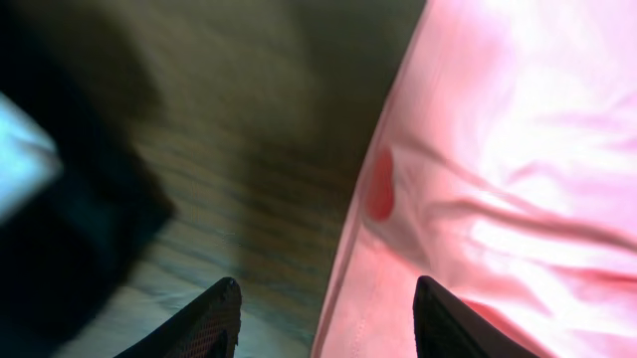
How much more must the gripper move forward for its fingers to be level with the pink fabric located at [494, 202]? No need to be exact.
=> 8 centimetres
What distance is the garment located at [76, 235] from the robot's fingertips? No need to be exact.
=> 9 centimetres
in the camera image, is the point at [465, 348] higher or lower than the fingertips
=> lower
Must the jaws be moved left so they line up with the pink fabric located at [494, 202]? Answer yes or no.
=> no
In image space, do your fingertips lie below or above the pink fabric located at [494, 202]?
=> below
